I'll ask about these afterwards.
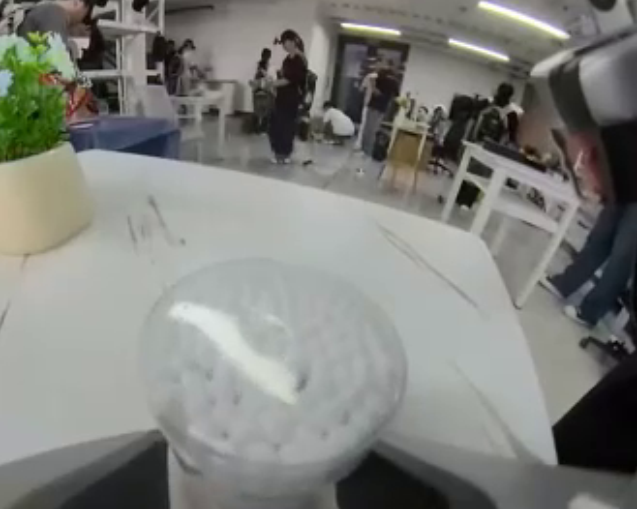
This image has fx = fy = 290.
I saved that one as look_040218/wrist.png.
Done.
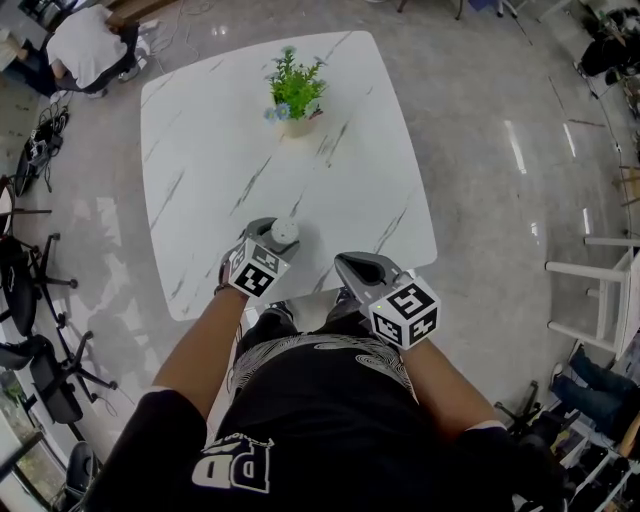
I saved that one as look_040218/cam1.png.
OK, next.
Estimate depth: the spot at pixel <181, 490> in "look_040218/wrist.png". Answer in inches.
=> 3.0 inches.
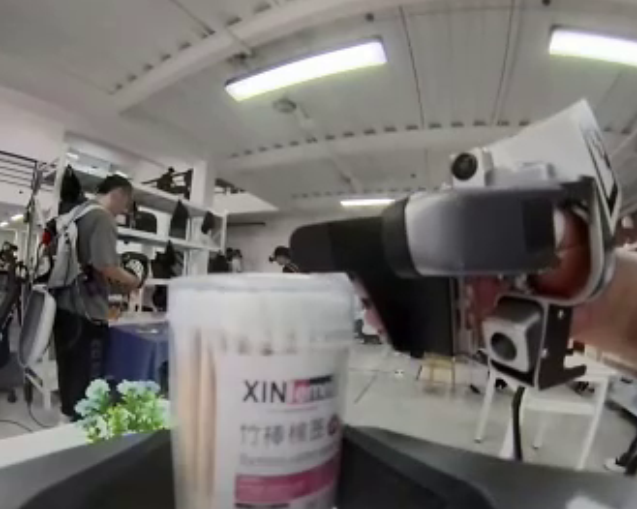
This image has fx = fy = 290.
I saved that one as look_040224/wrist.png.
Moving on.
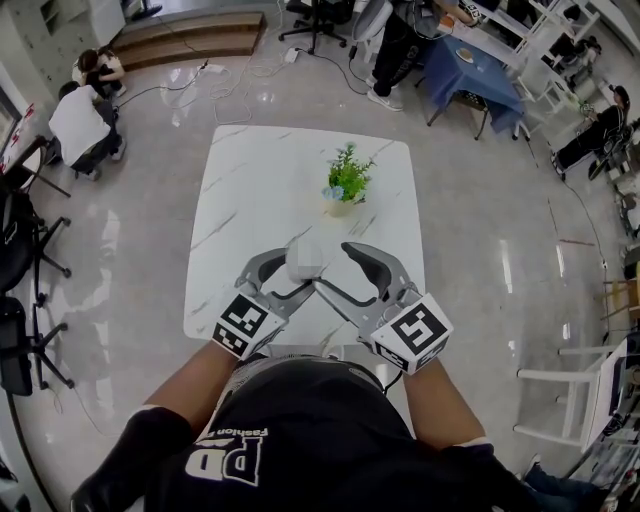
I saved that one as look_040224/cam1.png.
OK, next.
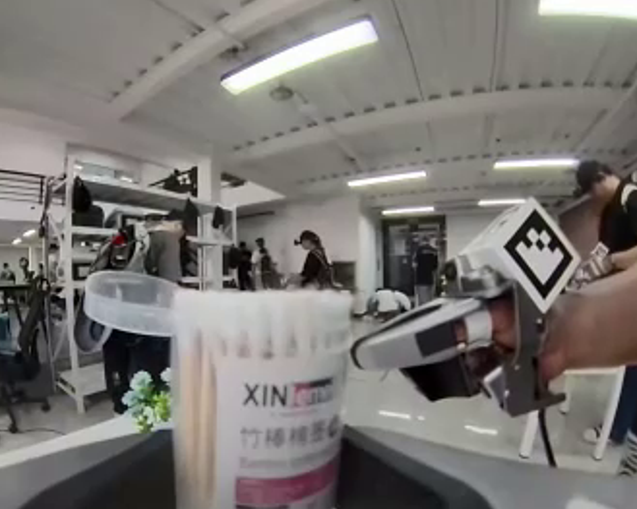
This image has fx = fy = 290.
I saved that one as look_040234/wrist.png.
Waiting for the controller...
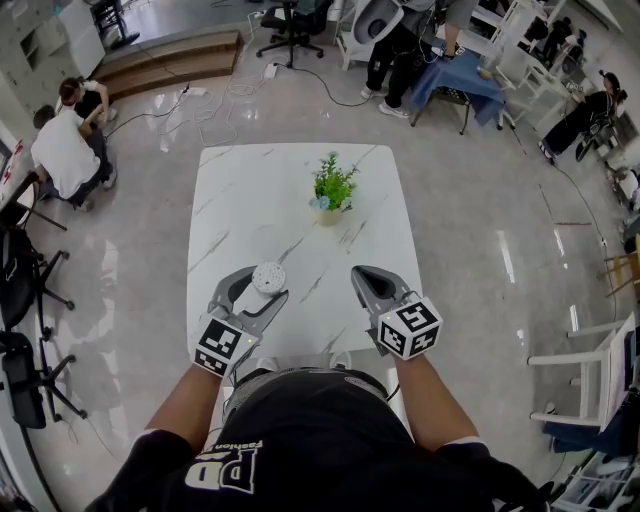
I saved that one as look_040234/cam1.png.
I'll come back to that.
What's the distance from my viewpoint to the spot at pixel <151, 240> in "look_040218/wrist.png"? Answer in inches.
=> 8.6 inches.
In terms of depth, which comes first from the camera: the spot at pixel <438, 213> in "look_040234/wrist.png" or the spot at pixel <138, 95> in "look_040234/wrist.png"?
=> The spot at pixel <138, 95> in "look_040234/wrist.png".
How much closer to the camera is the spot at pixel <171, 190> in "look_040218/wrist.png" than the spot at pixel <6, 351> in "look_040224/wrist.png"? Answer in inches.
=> 35.8 inches.
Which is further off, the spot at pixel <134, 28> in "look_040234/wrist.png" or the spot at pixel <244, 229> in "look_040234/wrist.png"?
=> The spot at pixel <244, 229> in "look_040234/wrist.png".
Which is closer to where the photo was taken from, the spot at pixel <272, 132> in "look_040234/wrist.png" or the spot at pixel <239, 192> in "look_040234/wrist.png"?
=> The spot at pixel <272, 132> in "look_040234/wrist.png".
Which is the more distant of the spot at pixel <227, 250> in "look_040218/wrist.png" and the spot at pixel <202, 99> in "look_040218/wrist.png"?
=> The spot at pixel <202, 99> in "look_040218/wrist.png".
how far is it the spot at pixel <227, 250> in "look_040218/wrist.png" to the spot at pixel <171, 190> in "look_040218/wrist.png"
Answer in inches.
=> 6.4 inches.
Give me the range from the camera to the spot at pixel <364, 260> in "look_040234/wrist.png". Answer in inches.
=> 228.8 inches.
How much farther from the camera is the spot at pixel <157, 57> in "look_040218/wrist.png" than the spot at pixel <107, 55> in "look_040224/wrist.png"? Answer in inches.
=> 27.1 inches.
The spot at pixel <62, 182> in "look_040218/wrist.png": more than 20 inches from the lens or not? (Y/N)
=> N.
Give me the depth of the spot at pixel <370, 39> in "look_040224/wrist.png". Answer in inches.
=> 63.5 inches.
